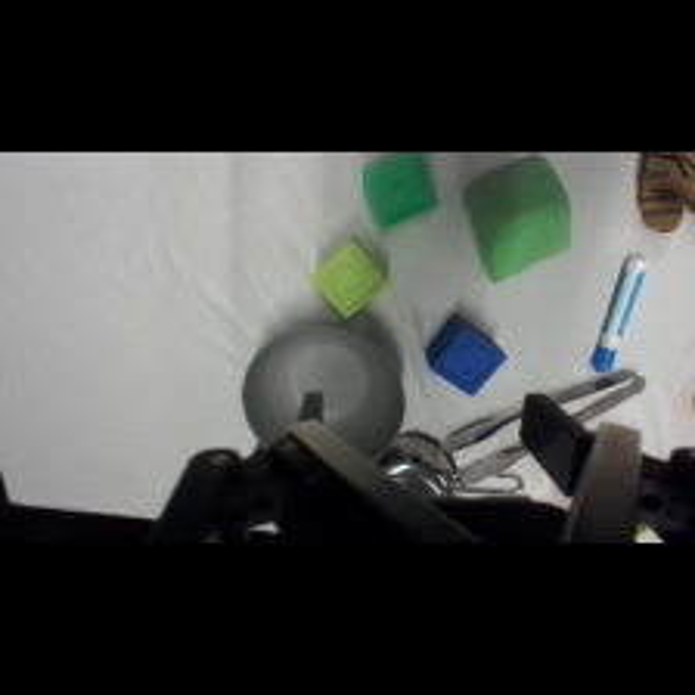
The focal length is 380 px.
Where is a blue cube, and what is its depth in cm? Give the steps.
Pixel: (466, 352)
Opposite edges: (445, 377), (483, 331)
Span in pixels = sqrt((483 - 445)**2 + (377 - 331)**2) = 60 px
True span ~ 5.9 cm
Distance = focal length * true span / span in pixels = 380 * 5.9 / 60 = 37.4 cm
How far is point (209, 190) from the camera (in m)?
0.394
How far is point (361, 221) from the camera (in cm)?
39.2
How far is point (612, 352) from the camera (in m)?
0.398
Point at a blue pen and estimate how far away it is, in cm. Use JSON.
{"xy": [622, 314], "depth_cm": 38.4}
